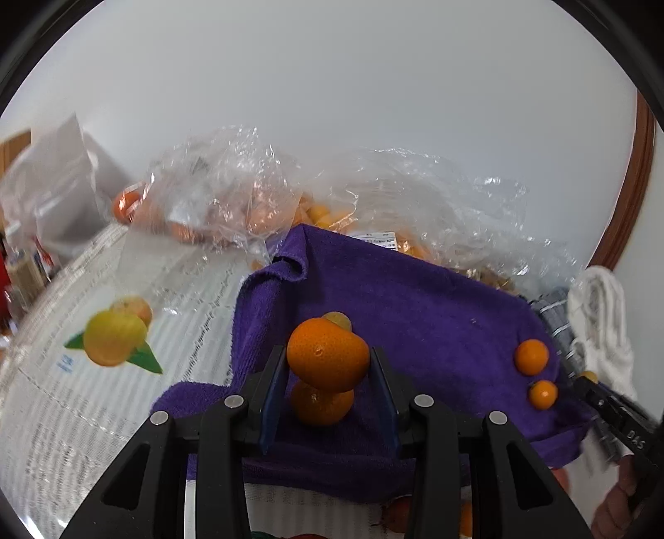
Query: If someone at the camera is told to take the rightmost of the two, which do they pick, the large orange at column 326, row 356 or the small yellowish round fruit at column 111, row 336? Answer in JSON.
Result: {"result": "the large orange"}
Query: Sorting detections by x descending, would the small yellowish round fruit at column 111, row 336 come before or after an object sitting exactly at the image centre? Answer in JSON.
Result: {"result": "after"}
